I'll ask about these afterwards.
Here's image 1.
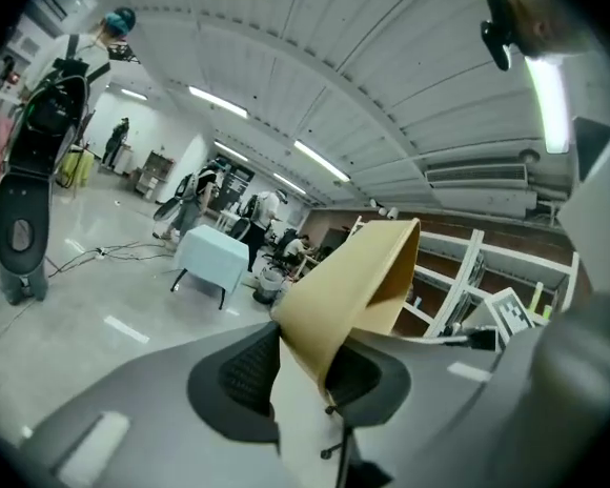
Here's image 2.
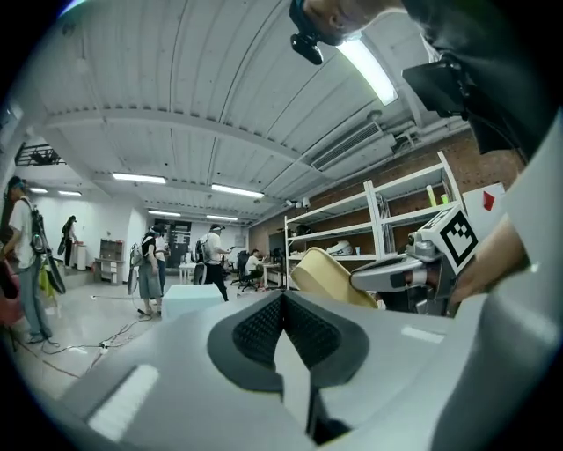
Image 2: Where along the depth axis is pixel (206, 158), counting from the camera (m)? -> 2.32
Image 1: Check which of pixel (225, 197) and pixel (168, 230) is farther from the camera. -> pixel (225, 197)
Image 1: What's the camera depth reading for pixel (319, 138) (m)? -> 2.76
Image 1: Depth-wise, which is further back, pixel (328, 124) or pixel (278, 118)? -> pixel (278, 118)
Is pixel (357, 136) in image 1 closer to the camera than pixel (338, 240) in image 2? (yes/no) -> Yes.
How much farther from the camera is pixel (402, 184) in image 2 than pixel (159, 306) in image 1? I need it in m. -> 0.33
